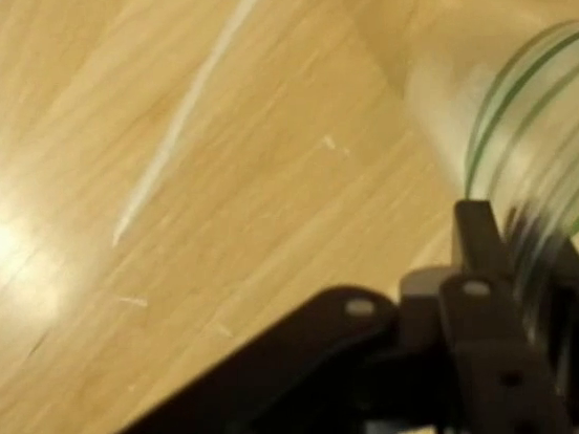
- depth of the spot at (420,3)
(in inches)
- The spot at (420,3) sits about 9.6 inches away.
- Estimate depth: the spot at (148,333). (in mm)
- It's about 287 millimeters away.
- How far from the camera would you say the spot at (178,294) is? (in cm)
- Estimated at 28.2 centimeters.
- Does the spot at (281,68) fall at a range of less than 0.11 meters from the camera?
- Nope.
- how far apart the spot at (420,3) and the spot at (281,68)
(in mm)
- Estimated: 49 millimeters.
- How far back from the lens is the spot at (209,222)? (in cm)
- Maybe 27.2 centimeters.
